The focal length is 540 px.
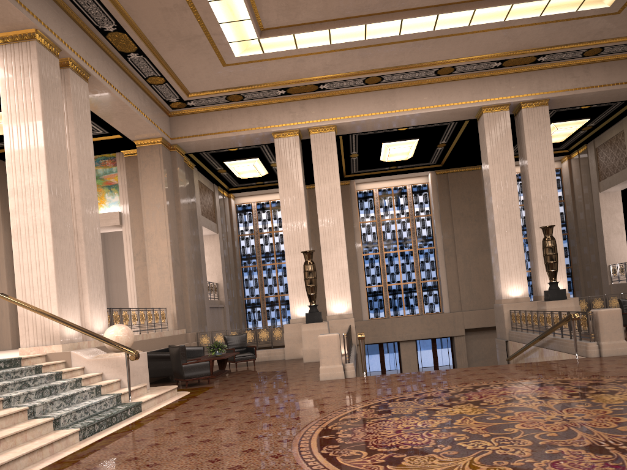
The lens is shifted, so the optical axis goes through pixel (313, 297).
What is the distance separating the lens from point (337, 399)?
7417 mm

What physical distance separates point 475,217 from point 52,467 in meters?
19.0

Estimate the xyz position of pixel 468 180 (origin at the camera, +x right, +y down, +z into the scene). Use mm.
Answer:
(6104, -4584, 21298)

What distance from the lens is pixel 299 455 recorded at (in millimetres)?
4738

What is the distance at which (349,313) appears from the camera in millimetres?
14905

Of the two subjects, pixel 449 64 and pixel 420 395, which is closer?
pixel 420 395

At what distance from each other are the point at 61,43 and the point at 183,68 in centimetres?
368

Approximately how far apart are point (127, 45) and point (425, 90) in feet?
25.4

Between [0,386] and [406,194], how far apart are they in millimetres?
18036

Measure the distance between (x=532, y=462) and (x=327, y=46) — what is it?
11117 mm

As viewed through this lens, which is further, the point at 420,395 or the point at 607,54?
the point at 607,54

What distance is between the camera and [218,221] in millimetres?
20309

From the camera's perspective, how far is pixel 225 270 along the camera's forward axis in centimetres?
2053

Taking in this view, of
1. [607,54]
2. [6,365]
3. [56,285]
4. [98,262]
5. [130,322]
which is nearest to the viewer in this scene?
[6,365]

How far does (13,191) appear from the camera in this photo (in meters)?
8.97

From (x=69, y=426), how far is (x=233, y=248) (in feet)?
52.5

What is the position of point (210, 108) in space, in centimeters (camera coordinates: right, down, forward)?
(-289, -530, 1514)

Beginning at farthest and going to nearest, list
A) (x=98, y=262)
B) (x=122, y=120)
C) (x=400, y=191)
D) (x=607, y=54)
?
1. (x=400, y=191)
2. (x=607, y=54)
3. (x=122, y=120)
4. (x=98, y=262)

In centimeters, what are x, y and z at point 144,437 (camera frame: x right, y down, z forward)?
(-192, 160, 613)

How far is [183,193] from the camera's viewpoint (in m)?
15.7

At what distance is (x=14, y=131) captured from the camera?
900 cm

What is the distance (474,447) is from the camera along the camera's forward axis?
449 cm

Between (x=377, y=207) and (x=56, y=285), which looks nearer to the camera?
(x=56, y=285)
